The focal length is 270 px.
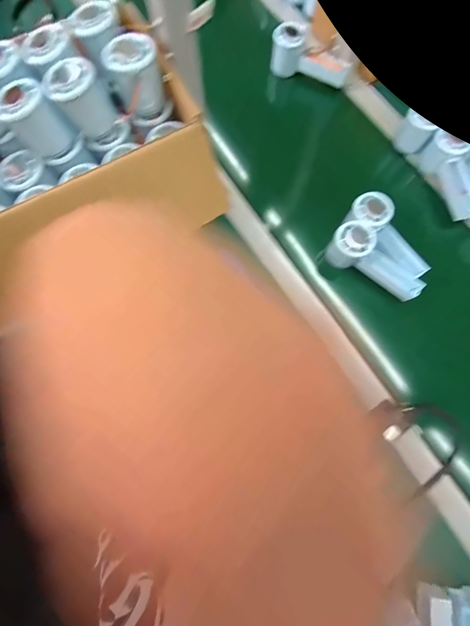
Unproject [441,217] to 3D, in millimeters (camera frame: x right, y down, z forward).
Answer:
(383, -176, 500)

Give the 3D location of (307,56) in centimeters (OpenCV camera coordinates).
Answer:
(14.1, -49.7, 52.2)

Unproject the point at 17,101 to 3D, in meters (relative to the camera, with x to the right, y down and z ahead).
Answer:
(-0.233, -0.226, 0.290)

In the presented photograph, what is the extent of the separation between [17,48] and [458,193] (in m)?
0.65

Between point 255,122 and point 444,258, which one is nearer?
point 444,258

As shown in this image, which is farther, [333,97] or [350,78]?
[333,97]

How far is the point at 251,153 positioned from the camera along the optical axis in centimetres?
82.4

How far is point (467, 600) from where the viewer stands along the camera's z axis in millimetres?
329

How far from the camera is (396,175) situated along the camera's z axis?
563 millimetres

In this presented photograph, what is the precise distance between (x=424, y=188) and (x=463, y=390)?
0.60 metres

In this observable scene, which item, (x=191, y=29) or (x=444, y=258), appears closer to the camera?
(x=191, y=29)

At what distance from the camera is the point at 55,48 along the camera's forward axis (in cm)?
30.8

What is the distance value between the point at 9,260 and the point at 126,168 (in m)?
0.22

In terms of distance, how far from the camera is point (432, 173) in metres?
0.48

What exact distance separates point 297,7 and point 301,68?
0.627 feet

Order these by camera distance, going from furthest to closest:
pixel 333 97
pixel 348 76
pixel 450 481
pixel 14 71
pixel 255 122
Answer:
pixel 255 122
pixel 333 97
pixel 348 76
pixel 450 481
pixel 14 71

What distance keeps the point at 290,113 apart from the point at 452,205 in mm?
448

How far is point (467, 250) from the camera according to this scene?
0.52m

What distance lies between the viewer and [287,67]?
549 mm

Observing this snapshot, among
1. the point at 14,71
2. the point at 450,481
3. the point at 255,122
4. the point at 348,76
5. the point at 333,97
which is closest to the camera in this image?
the point at 14,71

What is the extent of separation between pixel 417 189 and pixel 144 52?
0.51 meters

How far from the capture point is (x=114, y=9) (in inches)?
12.67

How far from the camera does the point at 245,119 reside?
72.2cm
